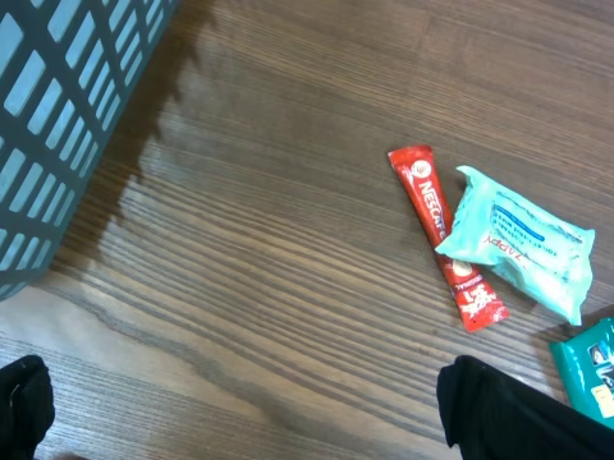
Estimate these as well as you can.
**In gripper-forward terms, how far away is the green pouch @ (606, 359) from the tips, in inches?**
It's 6.6 inches.

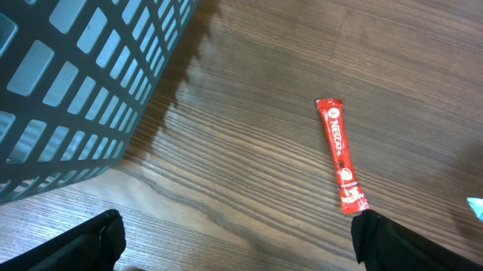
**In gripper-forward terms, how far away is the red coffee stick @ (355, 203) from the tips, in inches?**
It's 6.9 inches.

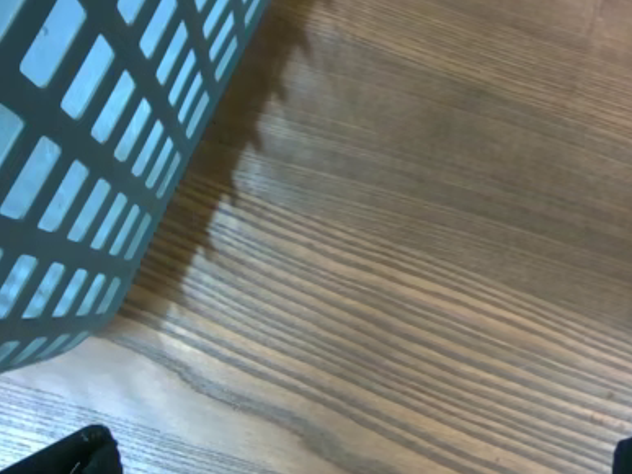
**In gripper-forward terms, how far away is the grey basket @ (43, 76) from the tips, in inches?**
It's 3.5 inches.

